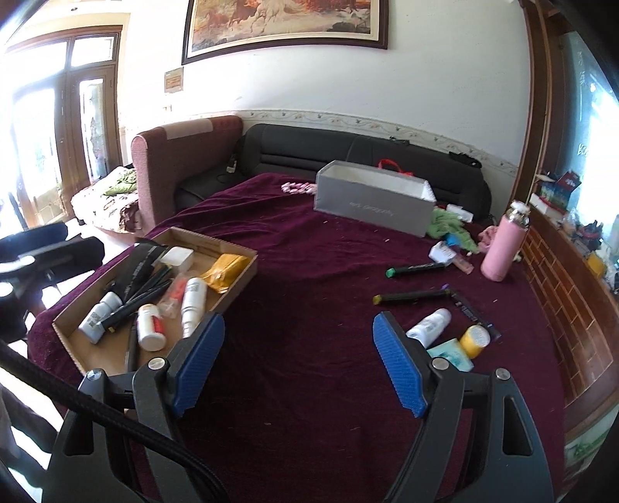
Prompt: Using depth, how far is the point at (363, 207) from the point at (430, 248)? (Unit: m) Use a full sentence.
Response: The distance separating the point at (363, 207) and the point at (430, 248) is roughly 0.184 metres.

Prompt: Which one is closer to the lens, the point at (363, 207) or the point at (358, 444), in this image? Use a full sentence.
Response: Weighing the point at (363, 207) against the point at (358, 444) for camera distance, the nearer is the point at (358, 444).

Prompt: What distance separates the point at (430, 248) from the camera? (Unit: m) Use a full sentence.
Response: From the viewpoint of this photo, the point at (430, 248) is 0.483 metres away.

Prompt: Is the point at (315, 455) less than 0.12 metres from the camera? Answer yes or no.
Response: no

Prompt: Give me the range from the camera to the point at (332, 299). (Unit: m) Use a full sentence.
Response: The z-distance from the camera to the point at (332, 299) is 0.350 metres.

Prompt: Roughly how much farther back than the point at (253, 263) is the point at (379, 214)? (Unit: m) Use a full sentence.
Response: In this image, the point at (379, 214) is behind the point at (253, 263) by roughly 0.176 metres.

